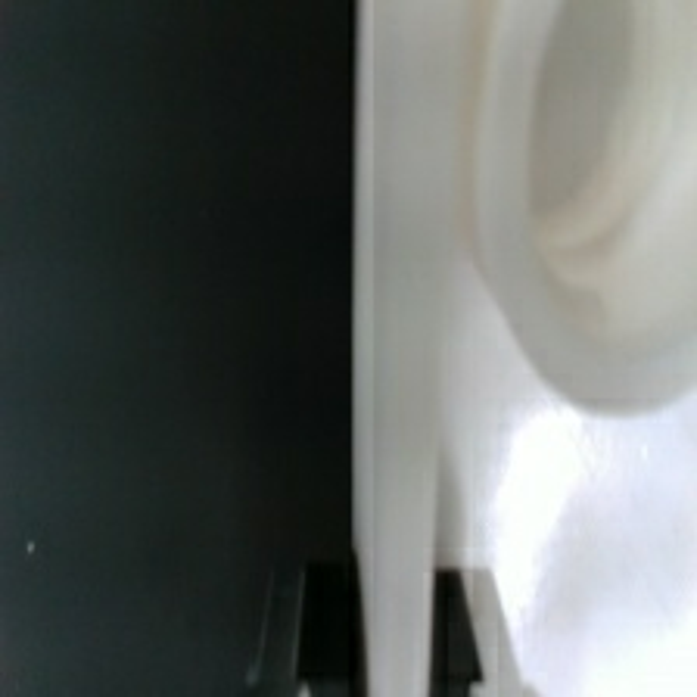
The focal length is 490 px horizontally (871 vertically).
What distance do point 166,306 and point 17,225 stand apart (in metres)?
0.030

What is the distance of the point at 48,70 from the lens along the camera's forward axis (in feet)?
0.303

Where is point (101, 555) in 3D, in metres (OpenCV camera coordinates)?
(-0.056, 0.027, 0.110)

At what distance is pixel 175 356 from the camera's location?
10.2 centimetres

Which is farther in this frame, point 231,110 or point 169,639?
point 169,639

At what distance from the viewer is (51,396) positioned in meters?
0.104

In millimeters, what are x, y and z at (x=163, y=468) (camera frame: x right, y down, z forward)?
(-41, 15, 107)

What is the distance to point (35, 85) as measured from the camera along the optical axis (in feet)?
0.304

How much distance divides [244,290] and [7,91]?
0.159 feet

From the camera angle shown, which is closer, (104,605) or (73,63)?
(73,63)

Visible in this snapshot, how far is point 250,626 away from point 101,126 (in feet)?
0.224

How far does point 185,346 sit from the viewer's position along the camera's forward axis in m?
0.102

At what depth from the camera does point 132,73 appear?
92 millimetres

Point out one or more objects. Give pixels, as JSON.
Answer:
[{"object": "corner socket", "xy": [608, 188]}]

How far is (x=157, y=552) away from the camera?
0.362 feet

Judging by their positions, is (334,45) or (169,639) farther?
(169,639)

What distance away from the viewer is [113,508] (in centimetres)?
10.8
